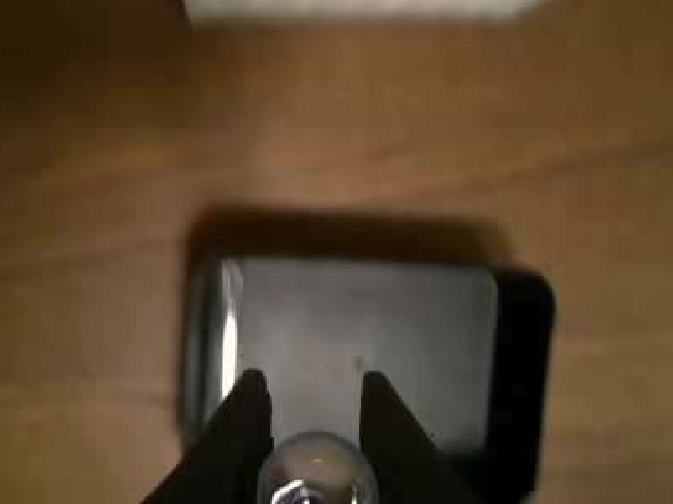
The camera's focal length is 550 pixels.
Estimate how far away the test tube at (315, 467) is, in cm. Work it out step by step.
Real span ≈ 1.4 cm
Edge pixels: (262, 467), (370, 467)
Span in pixels = 370 - 262 = 108 px
Distance = focal length * real span / span in pixels = 550 * 1.4 / 108 = 7.1 cm
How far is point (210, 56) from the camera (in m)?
0.29
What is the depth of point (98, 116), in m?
0.28
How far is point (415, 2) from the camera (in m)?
0.29
